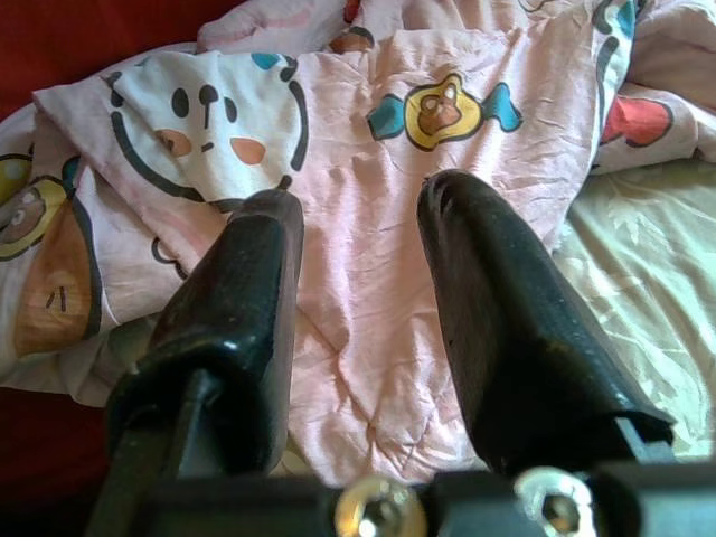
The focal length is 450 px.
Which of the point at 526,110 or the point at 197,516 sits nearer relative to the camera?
the point at 197,516

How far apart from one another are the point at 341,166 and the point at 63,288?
230 millimetres

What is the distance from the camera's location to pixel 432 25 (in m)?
0.486

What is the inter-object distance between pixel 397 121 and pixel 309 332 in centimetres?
18.8

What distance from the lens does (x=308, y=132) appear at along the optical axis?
378mm

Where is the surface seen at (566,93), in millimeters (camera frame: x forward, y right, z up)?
(351, 169, 136)

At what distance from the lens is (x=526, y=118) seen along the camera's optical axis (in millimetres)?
353

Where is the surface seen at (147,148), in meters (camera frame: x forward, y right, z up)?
(0.355, -0.163, 0.093)

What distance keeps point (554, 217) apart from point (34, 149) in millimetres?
430

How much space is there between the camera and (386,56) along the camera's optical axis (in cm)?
41.1

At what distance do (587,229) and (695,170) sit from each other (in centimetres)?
12.4

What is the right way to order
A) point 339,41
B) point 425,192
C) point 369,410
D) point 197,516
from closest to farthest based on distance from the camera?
point 197,516 → point 425,192 → point 369,410 → point 339,41

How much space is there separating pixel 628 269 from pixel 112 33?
50.7 cm

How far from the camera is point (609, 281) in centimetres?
35.2

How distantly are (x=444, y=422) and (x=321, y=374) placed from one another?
89mm

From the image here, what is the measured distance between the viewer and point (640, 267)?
354 millimetres

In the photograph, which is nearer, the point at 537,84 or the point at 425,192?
the point at 425,192

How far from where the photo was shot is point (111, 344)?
1.255 feet

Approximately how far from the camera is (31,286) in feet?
1.102

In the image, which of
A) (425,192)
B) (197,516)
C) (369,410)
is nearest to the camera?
(197,516)

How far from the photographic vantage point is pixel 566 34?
1.241 feet

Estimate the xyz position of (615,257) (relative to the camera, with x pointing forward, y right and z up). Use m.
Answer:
(0.360, 0.213, 0.006)

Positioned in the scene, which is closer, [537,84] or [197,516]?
[197,516]
